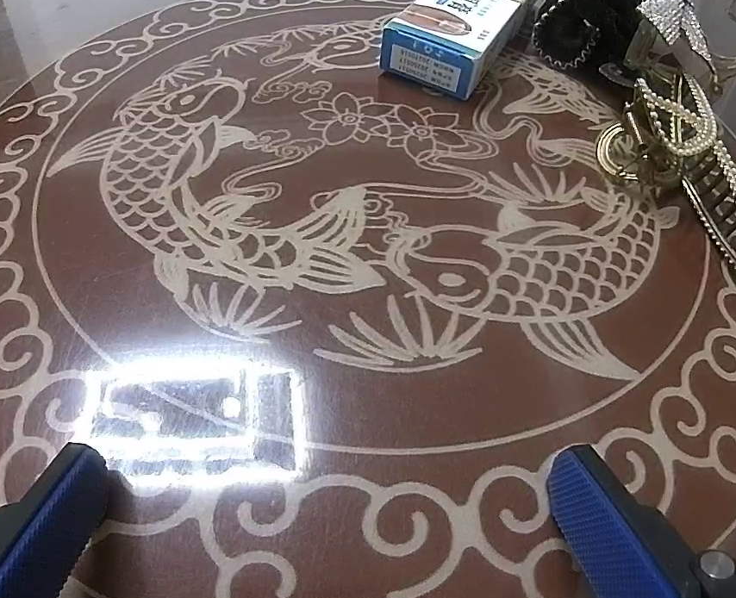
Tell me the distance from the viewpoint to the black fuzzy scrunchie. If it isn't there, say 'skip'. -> 8.3 in
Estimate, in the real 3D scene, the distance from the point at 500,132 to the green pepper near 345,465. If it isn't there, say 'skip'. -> skip
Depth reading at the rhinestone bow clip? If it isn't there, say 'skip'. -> 6.9 in
